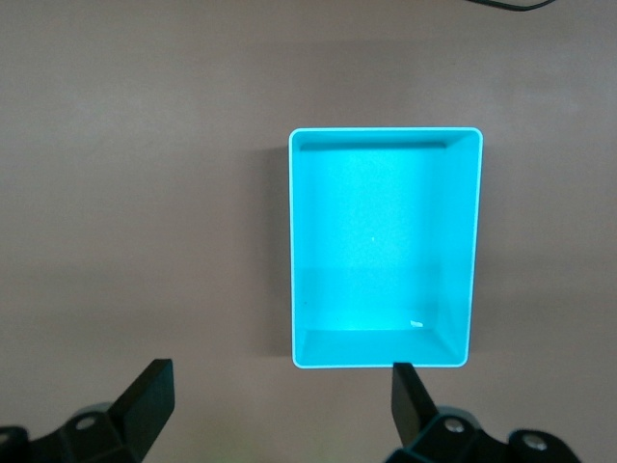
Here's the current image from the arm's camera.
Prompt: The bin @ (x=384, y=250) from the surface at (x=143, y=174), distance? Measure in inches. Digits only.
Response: 15.2

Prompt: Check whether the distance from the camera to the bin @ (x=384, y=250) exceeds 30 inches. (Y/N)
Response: N

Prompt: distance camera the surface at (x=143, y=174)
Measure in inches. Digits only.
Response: 22.2

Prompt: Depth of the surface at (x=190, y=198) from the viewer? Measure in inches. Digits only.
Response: 22.4

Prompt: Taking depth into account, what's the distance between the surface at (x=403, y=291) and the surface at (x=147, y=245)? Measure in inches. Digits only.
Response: 16.0

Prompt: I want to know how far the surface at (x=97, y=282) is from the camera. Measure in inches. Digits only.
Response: 23.2

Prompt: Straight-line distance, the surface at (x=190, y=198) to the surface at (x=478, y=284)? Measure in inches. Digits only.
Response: 18.3

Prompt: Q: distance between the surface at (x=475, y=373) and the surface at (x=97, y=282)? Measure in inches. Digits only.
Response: 24.7

